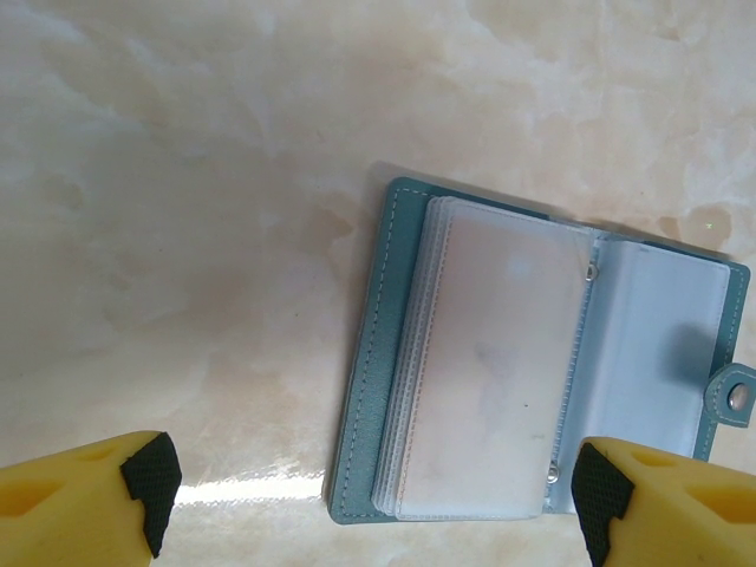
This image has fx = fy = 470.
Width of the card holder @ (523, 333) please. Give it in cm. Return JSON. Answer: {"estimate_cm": 9.6}
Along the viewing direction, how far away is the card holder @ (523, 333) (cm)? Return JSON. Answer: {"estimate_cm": 14.4}
